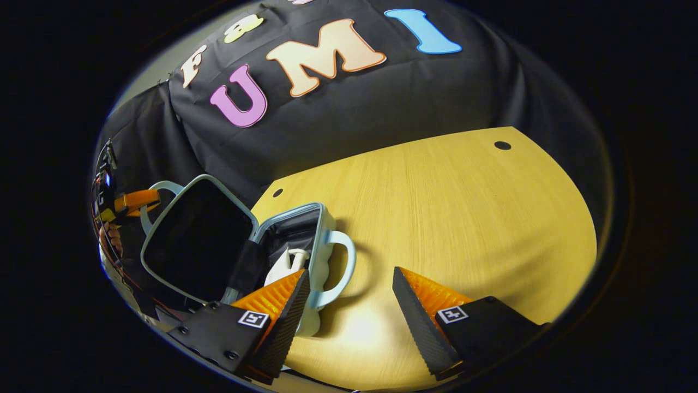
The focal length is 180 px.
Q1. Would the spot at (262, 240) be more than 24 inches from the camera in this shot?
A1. no

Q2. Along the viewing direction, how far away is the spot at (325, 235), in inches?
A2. From the look of it, the spot at (325, 235) is 12 inches from the camera.

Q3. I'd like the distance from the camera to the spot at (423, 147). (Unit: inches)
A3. The spot at (423, 147) has a depth from the camera of 20 inches.

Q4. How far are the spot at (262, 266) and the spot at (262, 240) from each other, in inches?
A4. The spot at (262, 240) lies at a distance from the spot at (262, 266) of about 3 inches.

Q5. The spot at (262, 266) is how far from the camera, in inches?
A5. From the lens, the spot at (262, 266) is about 14 inches away.

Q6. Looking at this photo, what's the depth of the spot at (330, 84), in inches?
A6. The camera's distance to the spot at (330, 84) comes out to 18 inches.

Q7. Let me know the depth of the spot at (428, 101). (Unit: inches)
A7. From the viewpoint of this photo, the spot at (428, 101) is 18 inches away.

